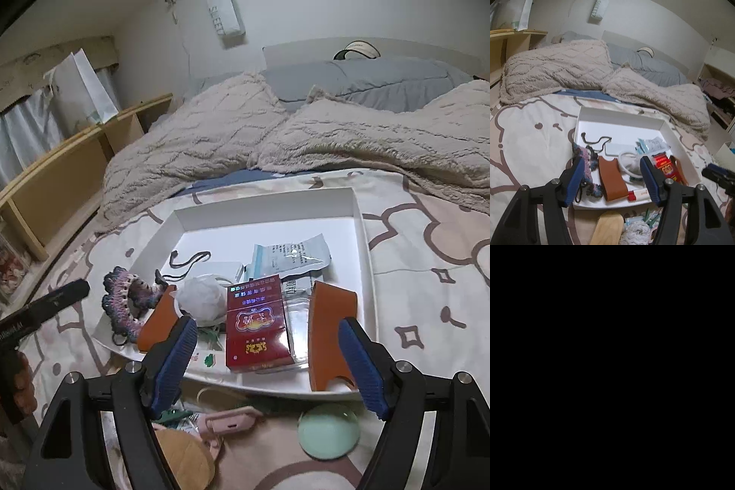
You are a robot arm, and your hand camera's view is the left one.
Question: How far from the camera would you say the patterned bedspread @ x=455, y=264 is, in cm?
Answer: 19.8 cm

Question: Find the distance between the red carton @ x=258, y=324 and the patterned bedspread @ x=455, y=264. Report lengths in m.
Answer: 0.252 m

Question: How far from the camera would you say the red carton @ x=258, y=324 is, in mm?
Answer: 194 mm

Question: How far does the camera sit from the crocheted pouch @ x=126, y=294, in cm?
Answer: 27.5 cm

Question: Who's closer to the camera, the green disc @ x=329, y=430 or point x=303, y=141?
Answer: the green disc @ x=329, y=430

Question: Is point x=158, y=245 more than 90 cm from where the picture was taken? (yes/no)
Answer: no

